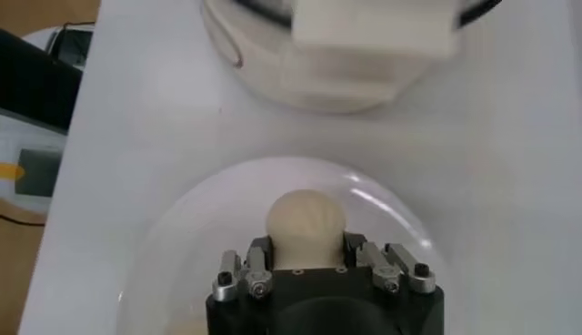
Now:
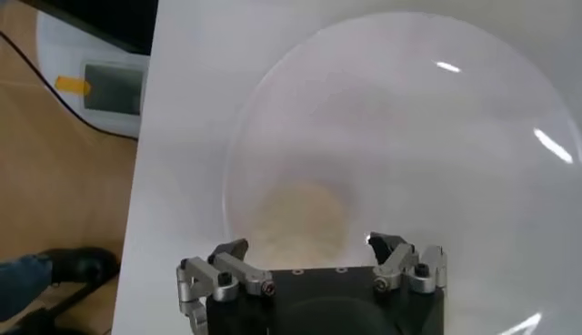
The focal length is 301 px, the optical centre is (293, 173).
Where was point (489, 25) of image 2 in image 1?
[366, 157]
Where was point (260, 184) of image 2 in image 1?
[154, 318]
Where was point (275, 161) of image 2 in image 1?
[170, 294]
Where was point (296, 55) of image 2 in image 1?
[189, 194]
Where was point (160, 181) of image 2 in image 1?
[50, 320]
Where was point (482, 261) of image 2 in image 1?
out of view
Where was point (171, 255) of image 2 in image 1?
out of view
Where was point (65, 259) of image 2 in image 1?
out of view
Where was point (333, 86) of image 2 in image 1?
[226, 219]
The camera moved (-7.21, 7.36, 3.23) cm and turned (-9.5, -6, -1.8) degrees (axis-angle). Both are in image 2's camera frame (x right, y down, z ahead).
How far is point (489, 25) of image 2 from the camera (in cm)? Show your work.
Match in image 1: (366, 157)
Lens distortion: small
With the camera's turn undone = (366, 157) rotated by (9.5, 6, 1.8) degrees = (404, 108)
Parallax in x = 404 - 489 = -85 px
Pixels from centre = 404 - 293 = 111 px
Depth = (focal length * move right - pixels from centre * move ahead) / parallax = (301 * (-7.21) - 111 * 3.23) / (-85) = (-2170.21 - 358.53) / (-85) = -2528.74 / (-85) = 29.7 cm
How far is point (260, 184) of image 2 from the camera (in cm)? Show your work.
Match in image 1: (154, 318)
Lens distortion: small
With the camera's turn undone = (154, 318) rotated by (9.5, 6, 1.8) degrees = (194, 253)
Parallax in y = 253 - 184 = 69 px
Pixels from centre = 253 - 173 = 80 px
Depth = (focal length * move down - pixels from centre * move ahead) / parallax = (301 * 7.36 - 80 * 3.23) / 69 = (2215.36 - 258.4) / 69 = 1956.96 / 69 = 28.4 cm
